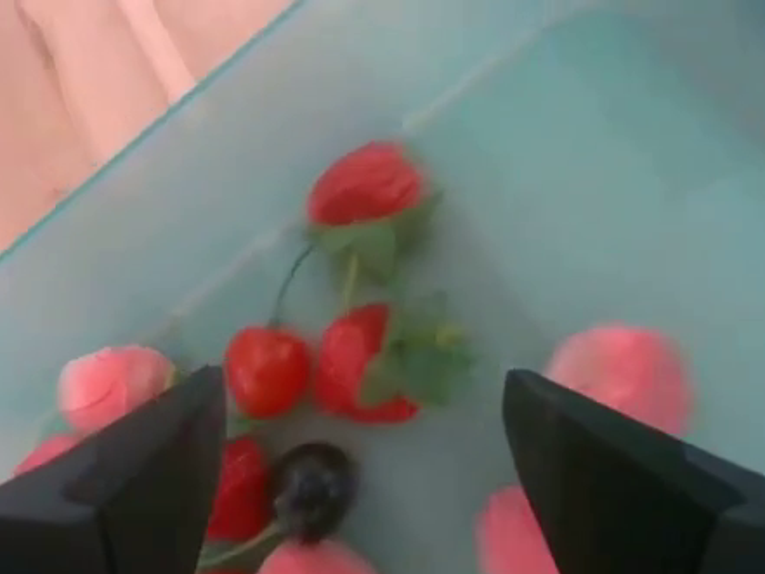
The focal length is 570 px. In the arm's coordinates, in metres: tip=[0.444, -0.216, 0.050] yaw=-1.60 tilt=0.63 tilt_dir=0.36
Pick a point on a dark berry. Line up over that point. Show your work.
Dark berry: pixel (314, 486)
Where the gripper would land: (396, 412)
Error right in the picture ≈ -0.021 m
Error up in the picture ≈ -0.019 m
Picture right, in the arm's axes = (cos(yaw), sin(yaw)) = (cos(-1.60), sin(-1.60)) = (-0.029, -1.000)
Picture up, in the arm's axes = (-sin(yaw), cos(yaw)) = (1.000, -0.029)
Move = error right * picture right + error up * picture up = -0.021 * (-0.029, -1.000) + (-0.019) * (1.000, -0.029) = (-0.018, 0.022) m
Goal = tip + move = (0.444, -0.216) + (-0.018, 0.022) = (0.426, -0.194) m
Distance to move = sqrt((-0.018)^2 + 0.022^2) = 0.028 m
Lined up already (within 0.02 m)? 0.028 >= 0.02, so no
